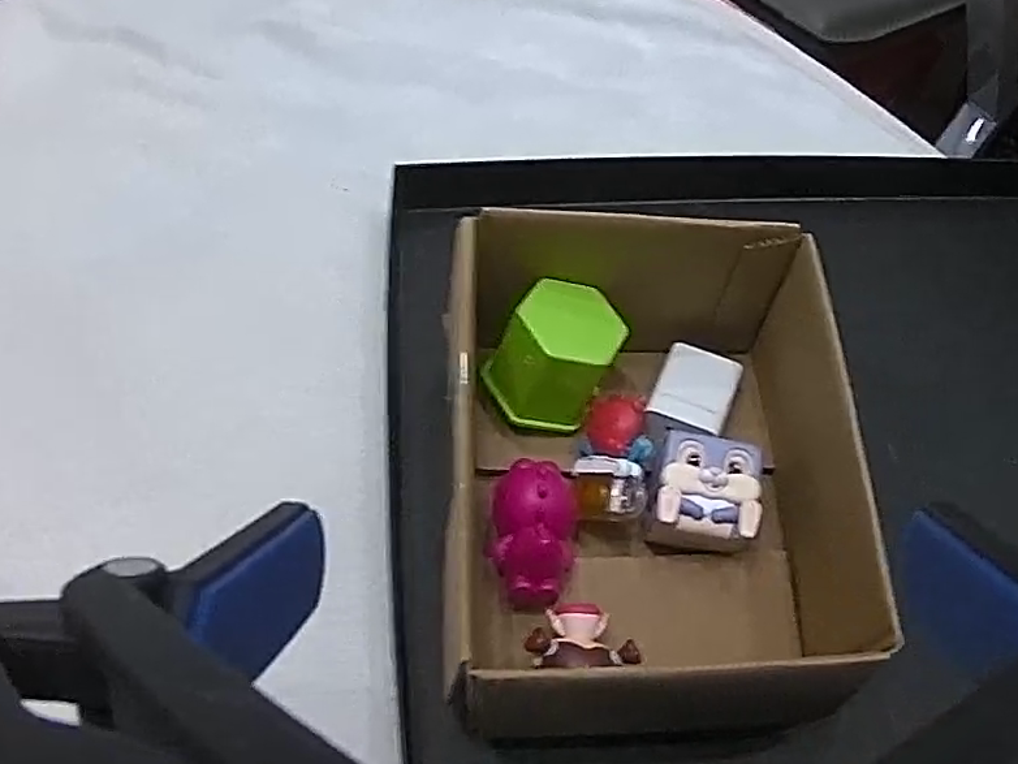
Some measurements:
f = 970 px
<question>Estimate depth: the shallow black tray at pixel (1008, 354).</question>
<answer>54.2 centimetres</answer>
<question>Estimate depth: the grey bunny cube at pixel (711, 491).</question>
<answer>41.5 centimetres</answer>
<question>Estimate depth: the white block at pixel (695, 389).</question>
<answer>46.7 centimetres</answer>
<question>Estimate depth: the green hexagonal cup at pixel (559, 354).</question>
<answer>42.4 centimetres</answer>
<question>Estimate depth: the cardboard box at pixel (839, 458).</question>
<answer>39.2 centimetres</answer>
<question>Can you estimate how wide the green hexagonal cup at pixel (559, 354) actually is?</question>
<answer>4.9 centimetres</answer>
<question>Figure out the length of the green hexagonal cup at pixel (559, 354).</question>
<answer>7.5 centimetres</answer>
